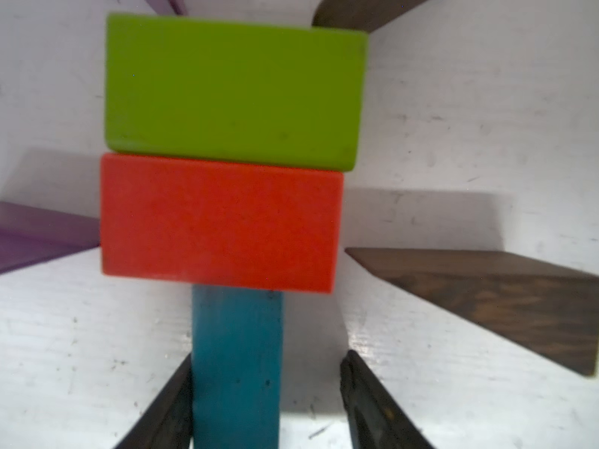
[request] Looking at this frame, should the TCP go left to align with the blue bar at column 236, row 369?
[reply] Yes
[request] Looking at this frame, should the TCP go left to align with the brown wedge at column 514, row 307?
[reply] No
